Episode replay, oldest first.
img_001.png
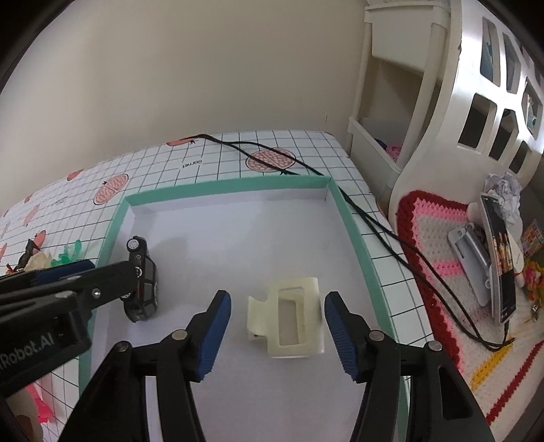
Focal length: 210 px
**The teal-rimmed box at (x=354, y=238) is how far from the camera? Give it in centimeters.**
About 19.6 centimetres.

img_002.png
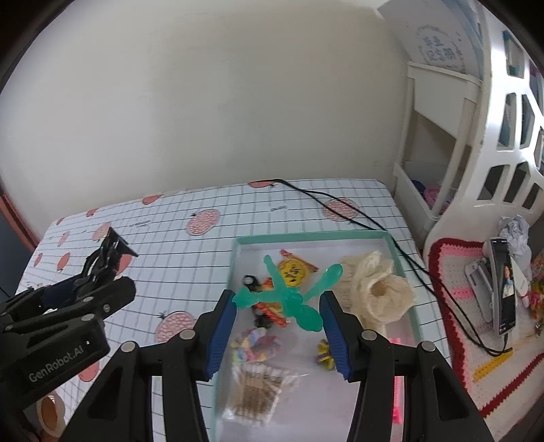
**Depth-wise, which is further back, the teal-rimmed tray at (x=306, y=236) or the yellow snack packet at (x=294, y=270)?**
The teal-rimmed tray.

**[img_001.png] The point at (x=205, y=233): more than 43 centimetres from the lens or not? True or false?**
False.

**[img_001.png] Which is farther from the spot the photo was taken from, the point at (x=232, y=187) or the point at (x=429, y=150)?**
The point at (x=232, y=187).

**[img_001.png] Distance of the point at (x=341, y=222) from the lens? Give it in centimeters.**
About 21.5 centimetres.

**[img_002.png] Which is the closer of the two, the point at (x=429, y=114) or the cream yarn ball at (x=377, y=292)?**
The cream yarn ball at (x=377, y=292).

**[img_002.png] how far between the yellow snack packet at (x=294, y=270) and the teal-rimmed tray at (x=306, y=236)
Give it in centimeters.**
About 8.2 centimetres.

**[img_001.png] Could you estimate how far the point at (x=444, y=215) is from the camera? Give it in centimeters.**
About 21.3 centimetres.

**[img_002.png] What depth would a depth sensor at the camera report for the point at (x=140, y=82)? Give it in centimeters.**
About 32.6 centimetres.

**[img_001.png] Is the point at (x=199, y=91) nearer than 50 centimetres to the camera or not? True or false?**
True.

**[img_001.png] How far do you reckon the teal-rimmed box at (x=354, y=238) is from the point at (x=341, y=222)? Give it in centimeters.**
About 2.7 centimetres.

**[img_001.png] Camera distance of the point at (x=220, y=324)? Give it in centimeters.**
About 9.3 centimetres.

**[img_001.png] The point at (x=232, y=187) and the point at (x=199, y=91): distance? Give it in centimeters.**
About 27.8 centimetres.

